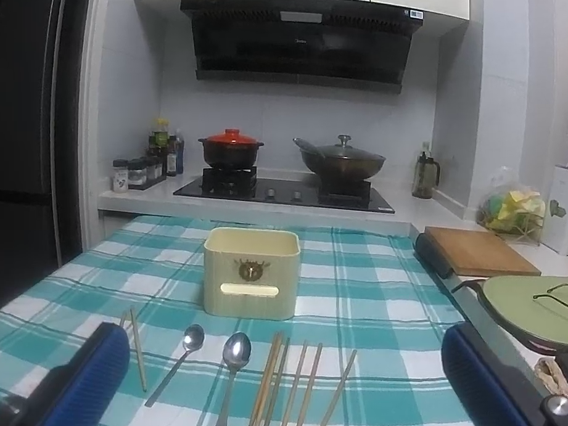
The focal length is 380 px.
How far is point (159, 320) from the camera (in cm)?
60.8
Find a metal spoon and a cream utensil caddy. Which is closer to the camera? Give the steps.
Metal spoon: pixel (192, 341), depth ≈ 54.4 cm
Cream utensil caddy: pixel (251, 266), depth ≈ 61.6 cm
Depths: 54.4 < 61.6
Answer: metal spoon
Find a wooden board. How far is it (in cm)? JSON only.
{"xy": [480, 252], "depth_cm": 81.7}
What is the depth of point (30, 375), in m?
0.401
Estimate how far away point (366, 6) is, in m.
1.182
